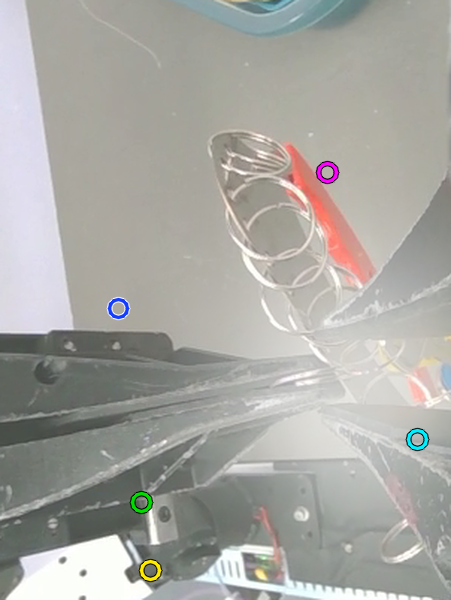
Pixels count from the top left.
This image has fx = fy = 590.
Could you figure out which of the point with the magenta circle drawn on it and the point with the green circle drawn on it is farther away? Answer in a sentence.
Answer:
It would be the point with the magenta circle drawn on it.
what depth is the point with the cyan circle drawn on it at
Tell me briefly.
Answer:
Maybe 3.4 in.
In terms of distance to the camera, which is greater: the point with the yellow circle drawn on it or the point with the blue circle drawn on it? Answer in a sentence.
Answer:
the point with the blue circle drawn on it
